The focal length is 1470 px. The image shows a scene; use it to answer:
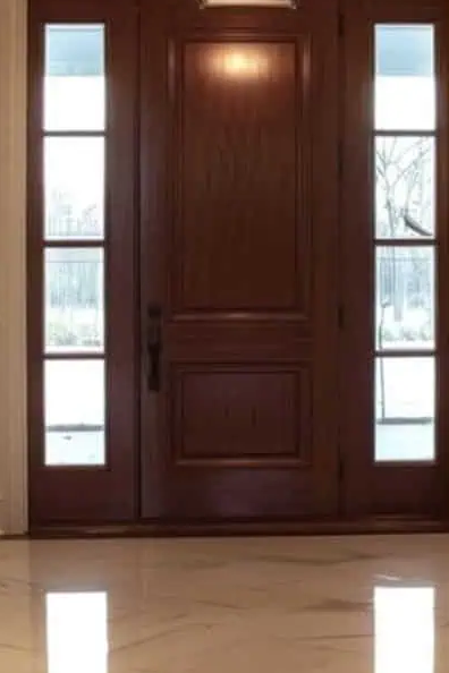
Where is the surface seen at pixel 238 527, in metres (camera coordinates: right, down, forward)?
(0.06, 0.82, 6.34)

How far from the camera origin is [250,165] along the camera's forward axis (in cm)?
631

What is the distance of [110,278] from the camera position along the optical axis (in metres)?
6.31

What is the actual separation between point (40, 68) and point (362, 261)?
1.60m

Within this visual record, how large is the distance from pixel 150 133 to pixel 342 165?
0.84m

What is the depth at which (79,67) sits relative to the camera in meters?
6.29

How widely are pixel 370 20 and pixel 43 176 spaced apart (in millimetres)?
1547

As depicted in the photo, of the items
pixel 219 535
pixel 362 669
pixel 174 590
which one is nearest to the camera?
pixel 362 669

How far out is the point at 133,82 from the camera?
246 inches

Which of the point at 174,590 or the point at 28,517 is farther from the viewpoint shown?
the point at 28,517

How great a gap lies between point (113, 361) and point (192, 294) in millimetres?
445

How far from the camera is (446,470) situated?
6.39 meters

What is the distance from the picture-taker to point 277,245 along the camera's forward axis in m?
6.32

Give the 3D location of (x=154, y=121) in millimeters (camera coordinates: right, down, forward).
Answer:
(-297, -917, 6269)

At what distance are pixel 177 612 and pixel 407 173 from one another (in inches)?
91.3

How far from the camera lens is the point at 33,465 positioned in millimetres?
6349

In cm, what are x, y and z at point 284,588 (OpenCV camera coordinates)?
(22, 91, 532)

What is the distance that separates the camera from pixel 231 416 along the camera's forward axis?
6.39 metres

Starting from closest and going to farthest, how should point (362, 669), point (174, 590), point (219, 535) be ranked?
1. point (362, 669)
2. point (174, 590)
3. point (219, 535)

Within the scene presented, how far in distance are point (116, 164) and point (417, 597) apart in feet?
7.55

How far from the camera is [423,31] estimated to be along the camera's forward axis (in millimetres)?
6295

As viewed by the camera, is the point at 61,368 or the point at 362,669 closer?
the point at 362,669

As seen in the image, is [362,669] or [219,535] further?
[219,535]
